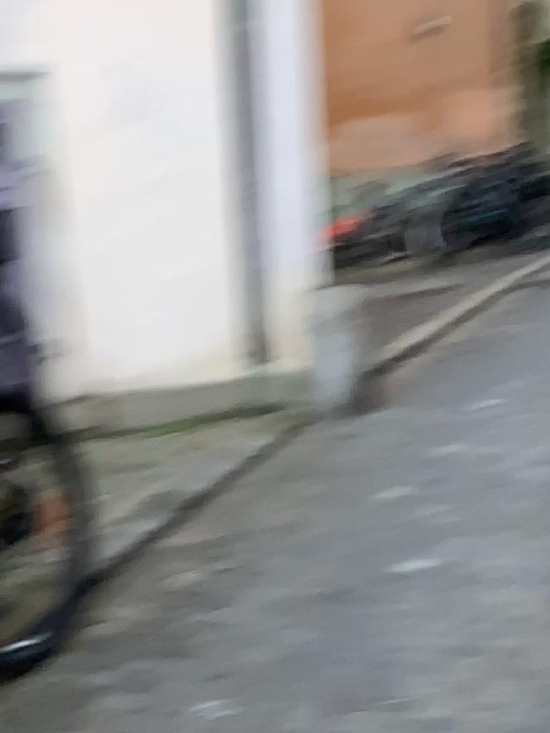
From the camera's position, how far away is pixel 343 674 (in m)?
3.31

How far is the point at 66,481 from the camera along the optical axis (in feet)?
11.8

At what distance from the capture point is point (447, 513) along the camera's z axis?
467 centimetres

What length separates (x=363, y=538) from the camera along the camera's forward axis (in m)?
4.43

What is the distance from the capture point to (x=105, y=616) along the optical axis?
12.4 ft
